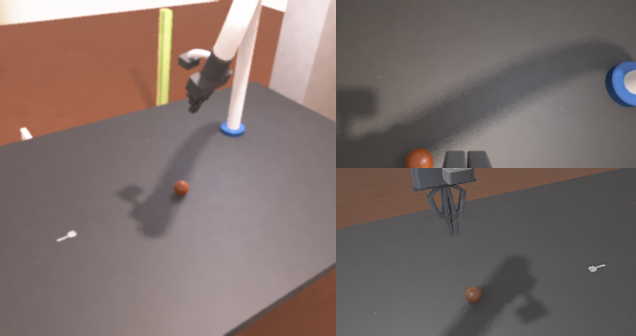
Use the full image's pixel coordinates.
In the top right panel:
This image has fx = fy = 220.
Would the hand remain short of the ball following a 80 mm forward move along its axis?
A) Yes
B) No
=> A) Yes
What lateral offset do the fingertips have to make up to be aligned with the ball?
A) right: 62 mm
B) left: 62 mm
=> B) left: 62 mm
